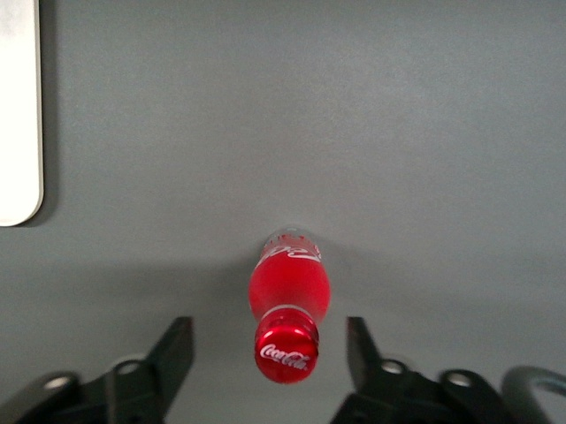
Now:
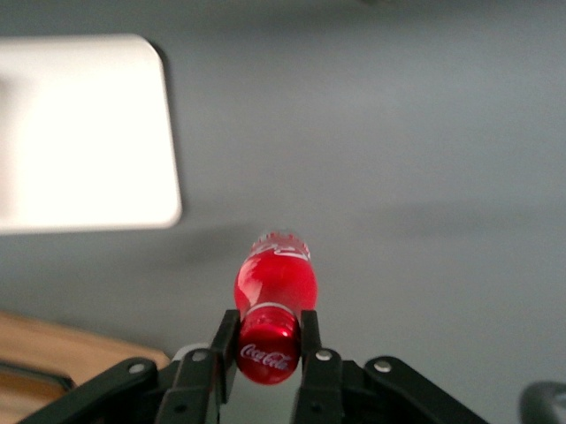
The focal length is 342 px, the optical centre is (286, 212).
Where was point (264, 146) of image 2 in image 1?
[192, 106]
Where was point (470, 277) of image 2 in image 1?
[527, 366]
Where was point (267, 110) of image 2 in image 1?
[202, 50]
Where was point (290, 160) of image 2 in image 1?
[232, 133]
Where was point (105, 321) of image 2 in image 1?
out of view
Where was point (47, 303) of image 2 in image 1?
out of view
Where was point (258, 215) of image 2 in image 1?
[172, 221]
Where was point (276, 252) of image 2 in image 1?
moved
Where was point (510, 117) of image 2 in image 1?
out of view
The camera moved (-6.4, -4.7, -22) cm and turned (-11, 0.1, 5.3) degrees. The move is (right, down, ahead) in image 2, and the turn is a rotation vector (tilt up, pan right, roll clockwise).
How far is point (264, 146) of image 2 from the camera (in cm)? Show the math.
Same point in image 1: (192, 106)
Lens distortion: small
Without the rotation = (192, 106) rotated by (11, -0.1, -5.3) degrees = (170, 39)
Shift in y = 39 - 146 = -107 px
Pixels from centre = 39 - 212 = -173 px
Depth = (focal length * move down - pixels from centre * move ahead) / shift = (342 * (-4.7) - (-173) * (-22)) / (-107) = (-1607.4 - 3806) / (-107) = -5413.4 / (-107) = 50.6 cm
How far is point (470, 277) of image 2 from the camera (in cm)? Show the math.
Same point in image 1: (527, 366)
Lens distortion: small
Without the rotation = (527, 366) rotated by (11, -0.1, -5.3) degrees = (522, 271)
Shift in x = 522 - 470 = 52 px
Pixels from centre = 522 - 286 = 236 px
Depth = (focal length * move right - pixels from centre * move ahead) / shift = (342 * (-6.4) - 236 * (-22)) / 52 = (-2188.8 - (-5192)) / 52 = 3003.2 / 52 = 57.8 cm
